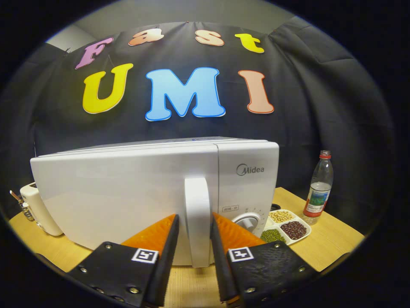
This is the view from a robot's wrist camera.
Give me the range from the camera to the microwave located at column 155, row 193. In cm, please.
Approximately 12.1 cm.
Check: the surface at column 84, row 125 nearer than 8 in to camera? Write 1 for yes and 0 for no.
0
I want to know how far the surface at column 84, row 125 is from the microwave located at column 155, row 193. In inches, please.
I'd say 26.4 in.
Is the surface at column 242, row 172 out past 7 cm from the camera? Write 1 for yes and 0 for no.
1
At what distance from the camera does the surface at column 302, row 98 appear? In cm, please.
Its depth is about 60.1 cm.
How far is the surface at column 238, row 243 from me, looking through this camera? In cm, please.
The camera is 7.7 cm from the surface at column 238, row 243.
